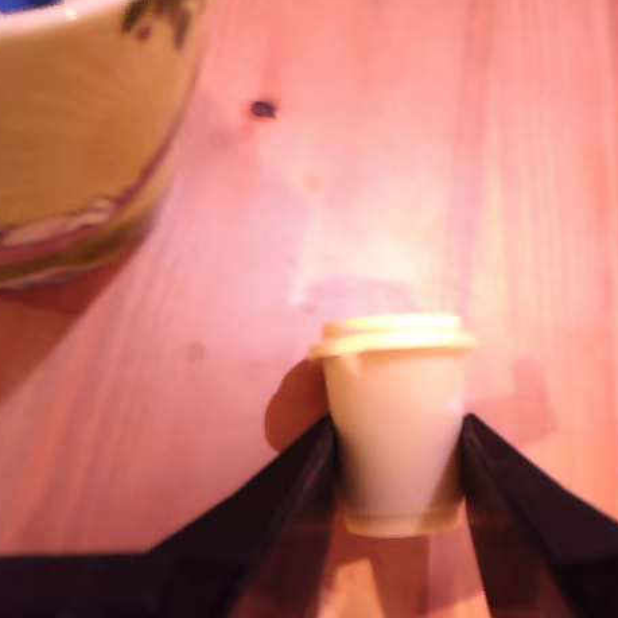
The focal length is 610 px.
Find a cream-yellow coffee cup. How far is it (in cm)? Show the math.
Position in the image: (392, 381)
Edges: (389, 330), (420, 533)
Apparent size = √((420 − 389)² + (533 − 330)²) = 205 px
Actual size ≈ 3.8 cm
Distance from the camera = focal length × actual size ÷ apparent size = 610 × 3.8 ÷ 205 = 11.3 cm
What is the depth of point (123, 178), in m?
0.107
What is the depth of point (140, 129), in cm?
9.8
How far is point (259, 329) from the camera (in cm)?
14.5
